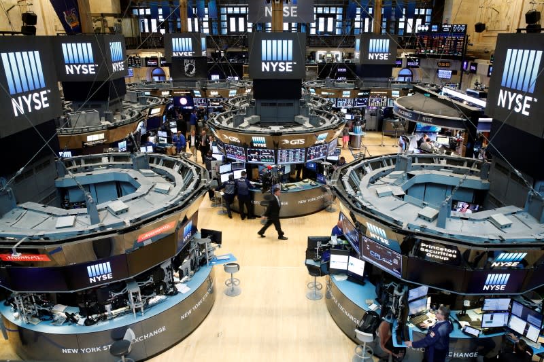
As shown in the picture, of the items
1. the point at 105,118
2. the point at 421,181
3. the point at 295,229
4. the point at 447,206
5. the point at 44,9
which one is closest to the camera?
the point at 447,206

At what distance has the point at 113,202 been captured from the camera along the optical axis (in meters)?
8.02

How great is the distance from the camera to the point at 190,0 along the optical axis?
38.0 m

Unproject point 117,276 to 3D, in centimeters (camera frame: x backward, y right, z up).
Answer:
(-723, -287, -177)

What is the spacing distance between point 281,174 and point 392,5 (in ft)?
99.3

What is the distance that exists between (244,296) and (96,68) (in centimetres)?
1093

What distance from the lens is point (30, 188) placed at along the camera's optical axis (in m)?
8.61

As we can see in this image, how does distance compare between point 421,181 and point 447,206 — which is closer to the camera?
point 447,206

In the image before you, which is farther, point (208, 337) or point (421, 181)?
point (421, 181)

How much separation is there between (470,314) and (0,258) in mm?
8420

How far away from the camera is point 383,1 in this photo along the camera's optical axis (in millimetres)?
37625

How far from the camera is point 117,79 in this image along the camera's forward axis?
17438 millimetres

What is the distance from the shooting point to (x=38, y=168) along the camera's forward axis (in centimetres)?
895

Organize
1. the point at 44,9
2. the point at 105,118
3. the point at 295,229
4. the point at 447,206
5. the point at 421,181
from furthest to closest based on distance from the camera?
1. the point at 44,9
2. the point at 105,118
3. the point at 295,229
4. the point at 421,181
5. the point at 447,206

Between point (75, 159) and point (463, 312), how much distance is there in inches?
406

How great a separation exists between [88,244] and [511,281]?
7.24 m

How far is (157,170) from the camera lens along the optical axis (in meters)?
10.7

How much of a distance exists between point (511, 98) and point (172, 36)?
21.8 metres

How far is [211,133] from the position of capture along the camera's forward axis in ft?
53.3

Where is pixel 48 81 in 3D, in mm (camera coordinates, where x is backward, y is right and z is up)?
(-8531, -4890, 2188)

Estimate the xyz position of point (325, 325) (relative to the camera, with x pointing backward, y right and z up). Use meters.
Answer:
(-8.66, 1.19, -3.22)

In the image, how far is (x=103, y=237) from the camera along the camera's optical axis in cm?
679
